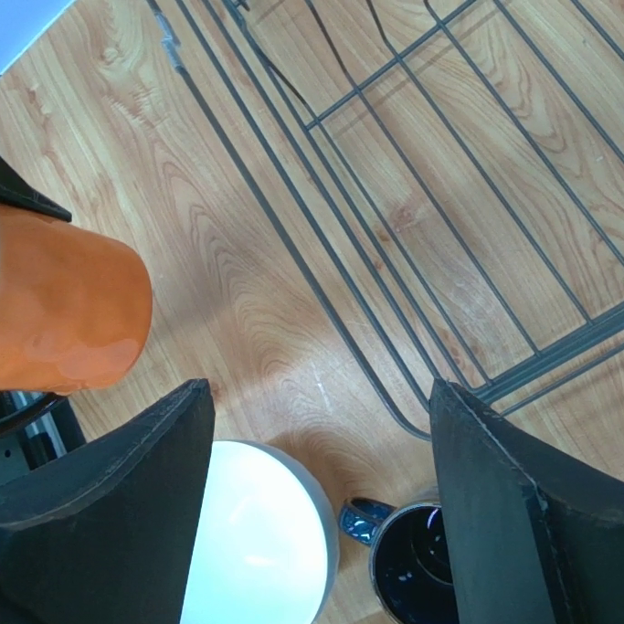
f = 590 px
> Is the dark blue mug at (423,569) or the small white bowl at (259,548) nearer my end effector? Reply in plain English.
My pick is the dark blue mug.
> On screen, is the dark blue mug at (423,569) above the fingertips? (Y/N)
N.
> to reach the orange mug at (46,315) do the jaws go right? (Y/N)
N
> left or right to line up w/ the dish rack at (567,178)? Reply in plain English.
The answer is right.
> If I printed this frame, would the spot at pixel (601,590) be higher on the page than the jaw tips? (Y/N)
N.
